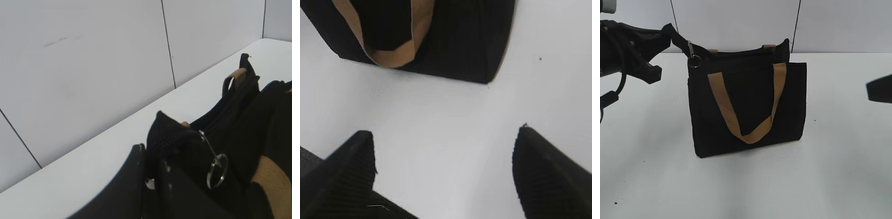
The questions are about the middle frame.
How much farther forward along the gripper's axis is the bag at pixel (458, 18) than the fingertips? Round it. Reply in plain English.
Around 8 inches forward.
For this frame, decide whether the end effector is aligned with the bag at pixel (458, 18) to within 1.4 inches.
Yes.
